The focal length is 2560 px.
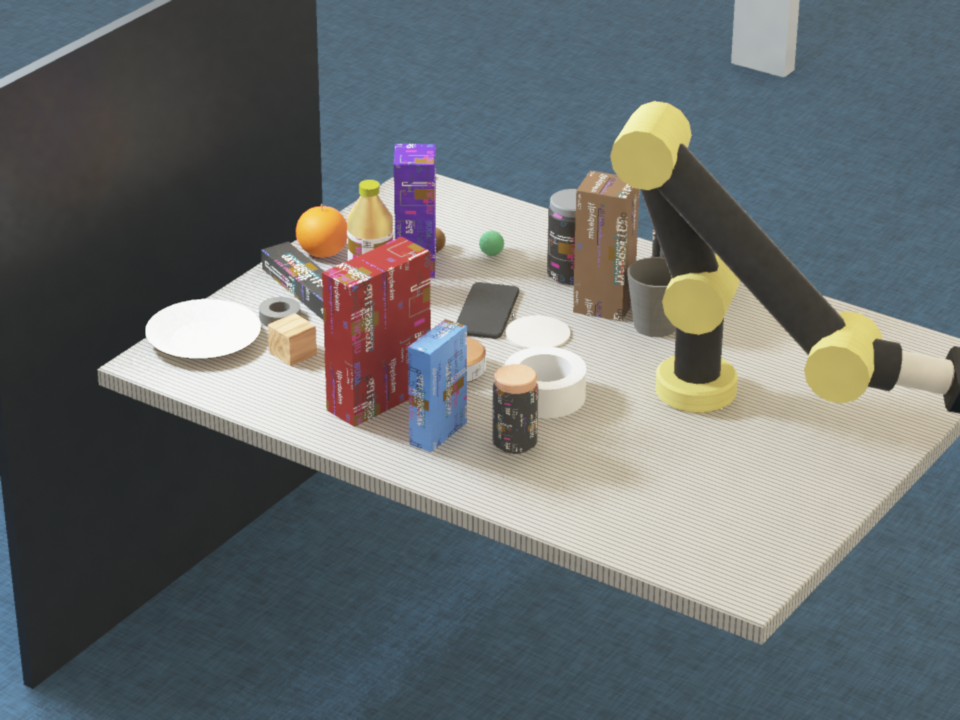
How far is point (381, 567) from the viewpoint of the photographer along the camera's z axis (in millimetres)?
4444

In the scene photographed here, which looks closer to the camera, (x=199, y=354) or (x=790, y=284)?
(x=790, y=284)

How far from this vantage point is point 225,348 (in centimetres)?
376.0

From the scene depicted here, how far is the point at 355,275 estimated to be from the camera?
11.475 feet

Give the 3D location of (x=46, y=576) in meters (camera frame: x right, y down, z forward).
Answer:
(-0.692, 0.346, 4.095)

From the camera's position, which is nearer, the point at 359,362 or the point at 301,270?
the point at 359,362

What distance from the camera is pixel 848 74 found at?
6170 millimetres

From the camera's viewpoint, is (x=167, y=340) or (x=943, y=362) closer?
(x=943, y=362)

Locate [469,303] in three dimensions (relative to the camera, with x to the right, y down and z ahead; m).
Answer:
(-0.016, -0.085, 3.867)

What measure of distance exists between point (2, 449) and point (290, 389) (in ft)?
1.74

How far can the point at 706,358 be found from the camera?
141.78 inches

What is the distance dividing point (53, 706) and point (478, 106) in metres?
2.32

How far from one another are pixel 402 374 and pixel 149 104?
0.67 metres

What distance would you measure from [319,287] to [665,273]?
519 mm

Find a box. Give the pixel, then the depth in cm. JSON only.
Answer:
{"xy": [416, 196], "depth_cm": 387.4}

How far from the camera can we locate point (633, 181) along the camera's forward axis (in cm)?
347.4

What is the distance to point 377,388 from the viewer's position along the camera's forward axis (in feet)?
11.78

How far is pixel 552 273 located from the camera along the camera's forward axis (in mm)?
3932
